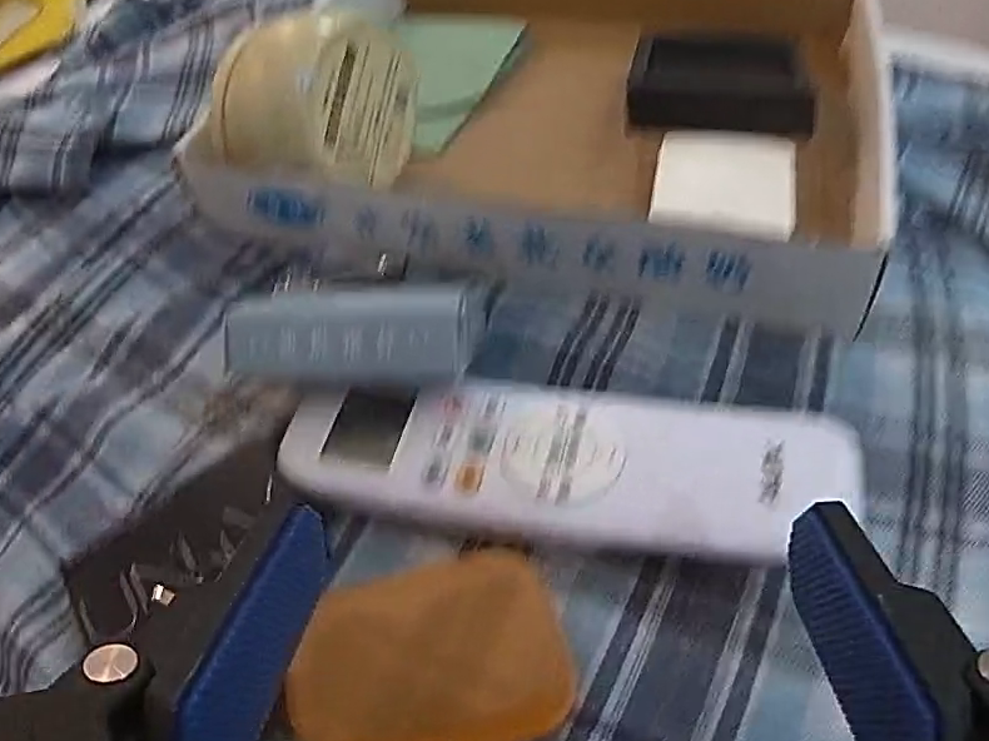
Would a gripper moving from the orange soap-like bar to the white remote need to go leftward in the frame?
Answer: No.
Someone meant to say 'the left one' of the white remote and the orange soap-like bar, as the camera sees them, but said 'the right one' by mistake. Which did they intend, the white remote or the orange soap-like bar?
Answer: The orange soap-like bar.
